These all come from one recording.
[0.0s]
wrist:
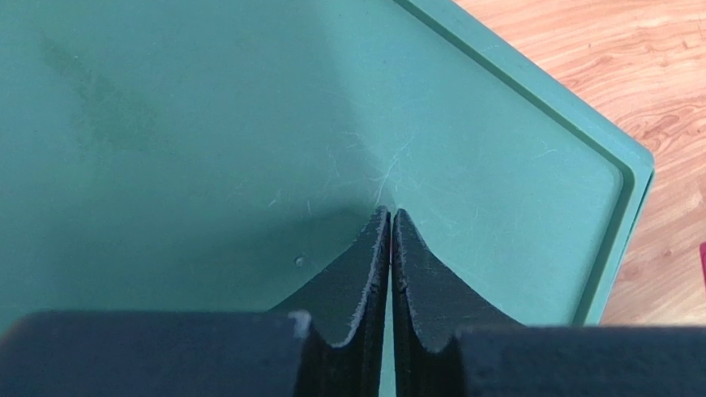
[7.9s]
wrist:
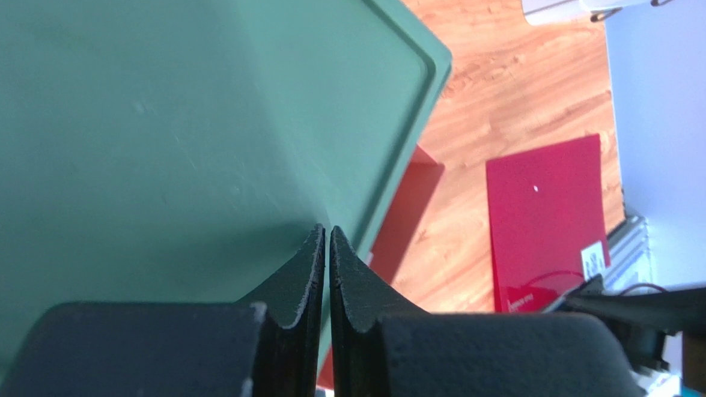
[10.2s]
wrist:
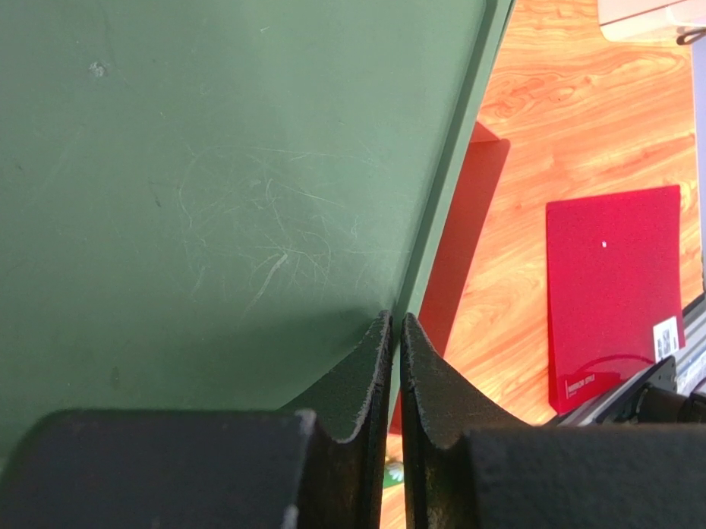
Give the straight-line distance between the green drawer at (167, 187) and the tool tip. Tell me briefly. 0.073 metres in a straight line.
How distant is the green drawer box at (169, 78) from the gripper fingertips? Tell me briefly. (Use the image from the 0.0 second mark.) That's about 0.070 metres.
